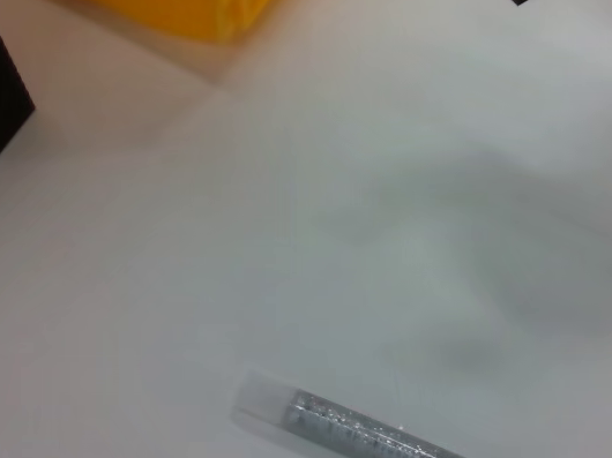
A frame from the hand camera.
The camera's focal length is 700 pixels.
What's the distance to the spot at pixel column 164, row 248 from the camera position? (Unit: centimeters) The depth is 29.5 cm.
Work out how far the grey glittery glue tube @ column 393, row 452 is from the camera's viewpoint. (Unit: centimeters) Maybe 25.6 cm.
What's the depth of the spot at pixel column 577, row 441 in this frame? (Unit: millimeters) Roughly 270 mm from the viewpoint.
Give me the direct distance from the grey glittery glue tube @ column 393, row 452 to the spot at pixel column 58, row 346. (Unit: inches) Looks like 5.3 in.
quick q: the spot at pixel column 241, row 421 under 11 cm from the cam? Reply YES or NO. NO
